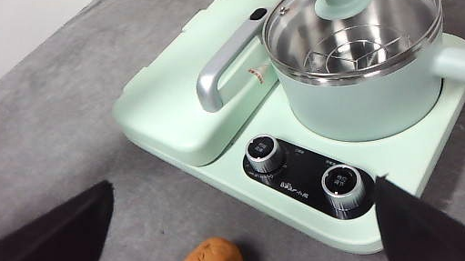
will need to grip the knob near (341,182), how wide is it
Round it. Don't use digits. Three centimetres
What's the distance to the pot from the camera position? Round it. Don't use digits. Thirty-three centimetres
